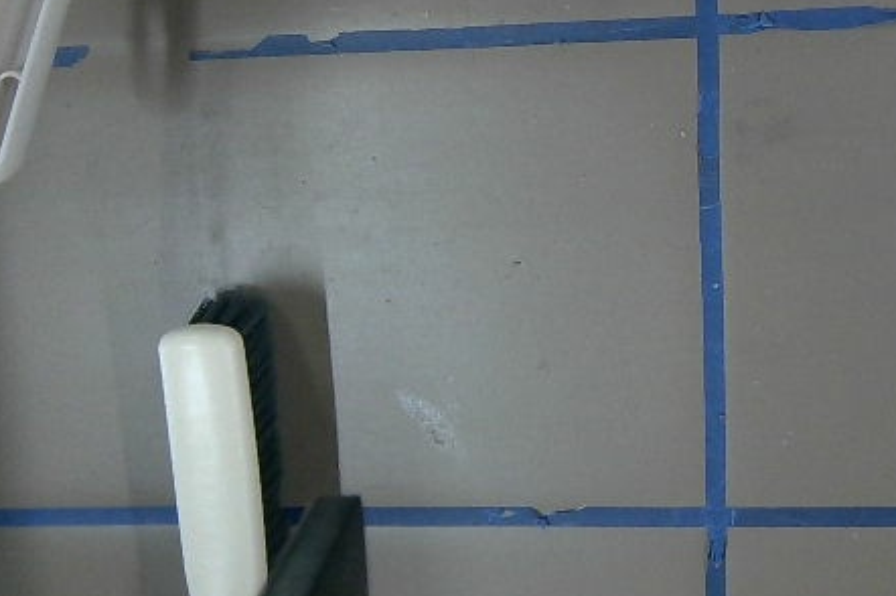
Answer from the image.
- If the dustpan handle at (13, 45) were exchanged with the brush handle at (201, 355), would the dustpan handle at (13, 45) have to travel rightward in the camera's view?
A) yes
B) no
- A
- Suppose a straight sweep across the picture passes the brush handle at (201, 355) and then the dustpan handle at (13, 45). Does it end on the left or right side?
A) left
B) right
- A
